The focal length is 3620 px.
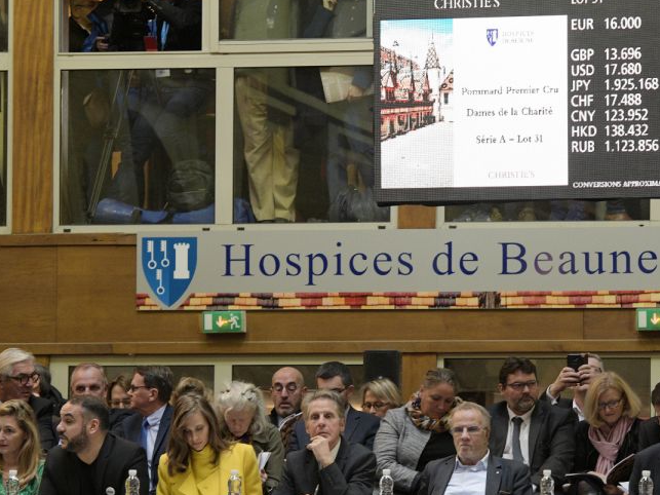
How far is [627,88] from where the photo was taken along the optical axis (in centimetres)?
1891

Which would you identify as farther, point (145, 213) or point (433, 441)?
point (145, 213)

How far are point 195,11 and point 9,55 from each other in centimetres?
129

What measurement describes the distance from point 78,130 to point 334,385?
527 cm

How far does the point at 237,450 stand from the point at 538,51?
131 inches

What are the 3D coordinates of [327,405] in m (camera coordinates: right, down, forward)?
(-0.01, 0.75, 17.14)

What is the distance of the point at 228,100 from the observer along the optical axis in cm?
2417

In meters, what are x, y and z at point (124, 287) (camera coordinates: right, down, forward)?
(-1.34, 0.26, 23.71)

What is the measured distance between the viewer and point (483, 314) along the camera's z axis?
2314cm

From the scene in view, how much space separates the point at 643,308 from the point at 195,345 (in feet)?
9.63

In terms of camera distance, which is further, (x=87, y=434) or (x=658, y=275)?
(x=658, y=275)

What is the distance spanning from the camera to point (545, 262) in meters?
23.0

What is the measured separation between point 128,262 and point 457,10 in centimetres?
527

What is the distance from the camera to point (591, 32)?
18.8 m

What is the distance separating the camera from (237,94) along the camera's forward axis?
2423 cm

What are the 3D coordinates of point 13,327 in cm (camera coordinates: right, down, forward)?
(-207, 52, 2376)

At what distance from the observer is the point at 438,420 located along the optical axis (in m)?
18.2

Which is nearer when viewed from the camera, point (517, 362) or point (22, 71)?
point (517, 362)

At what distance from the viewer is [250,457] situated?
16.9 meters

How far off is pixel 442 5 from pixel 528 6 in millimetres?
451

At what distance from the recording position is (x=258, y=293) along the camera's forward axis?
77.1 ft
